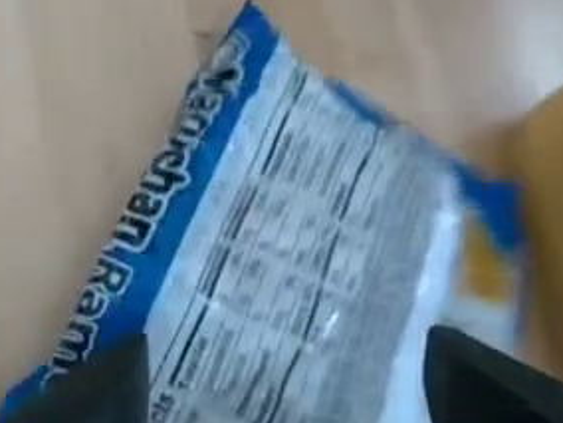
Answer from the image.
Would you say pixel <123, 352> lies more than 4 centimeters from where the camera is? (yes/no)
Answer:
yes
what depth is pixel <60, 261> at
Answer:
14.2 centimeters
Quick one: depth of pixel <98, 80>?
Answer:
16.0 centimeters
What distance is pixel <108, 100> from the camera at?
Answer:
16.0 centimeters
